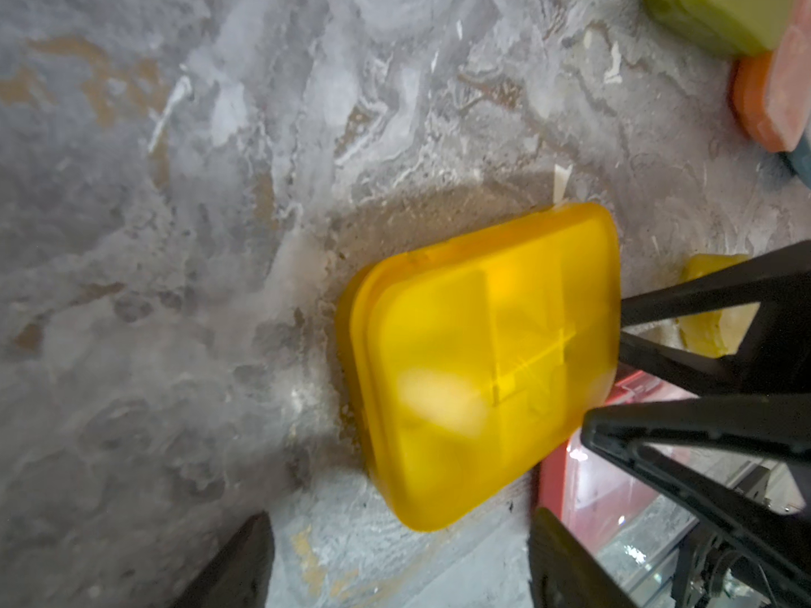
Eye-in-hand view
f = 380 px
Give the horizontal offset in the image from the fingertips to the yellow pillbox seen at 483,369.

Right 22 millimeters.

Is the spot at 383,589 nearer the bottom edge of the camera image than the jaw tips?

Yep.

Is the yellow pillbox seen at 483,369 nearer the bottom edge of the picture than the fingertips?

Nope.

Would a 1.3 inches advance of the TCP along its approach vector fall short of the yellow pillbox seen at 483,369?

Nope.

